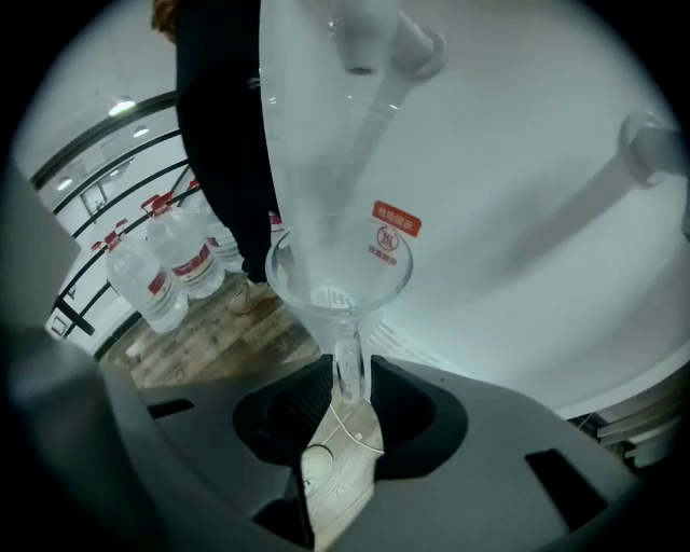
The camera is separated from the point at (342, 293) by 160 millimeters.
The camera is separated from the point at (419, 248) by 88 millimeters.
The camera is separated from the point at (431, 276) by 92 millimeters.
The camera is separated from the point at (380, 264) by 117 millimeters.
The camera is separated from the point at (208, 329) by 574 millimeters.
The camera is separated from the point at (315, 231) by 129 millimeters.
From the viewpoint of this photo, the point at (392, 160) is 68 millimeters away.
